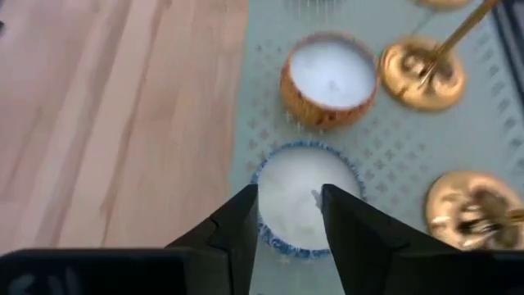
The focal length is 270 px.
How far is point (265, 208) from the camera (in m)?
0.13
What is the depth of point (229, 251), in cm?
5.8
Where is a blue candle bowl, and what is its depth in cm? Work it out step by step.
Pixel: (304, 184)
Opposite edges: (273, 247), (330, 147)
Size in the image = √((330 - 273)² + (247 - 147)²) = 115 px
Real size ≈ 6.1 cm
Depth = focal length · real size / size in the image = 270 · 6.1 / 115 = 14.3 cm
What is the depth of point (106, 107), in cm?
33.5
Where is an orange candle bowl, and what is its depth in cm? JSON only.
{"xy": [329, 78], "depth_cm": 16.6}
